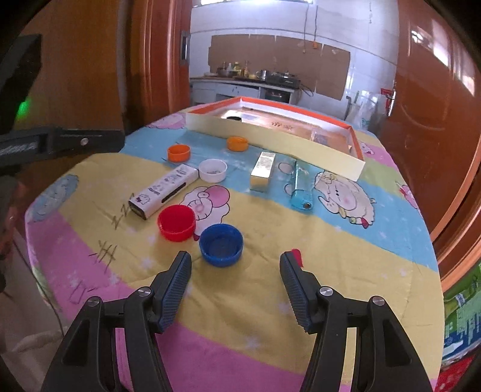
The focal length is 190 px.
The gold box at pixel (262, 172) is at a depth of 183mm.
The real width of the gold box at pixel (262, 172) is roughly 19mm.
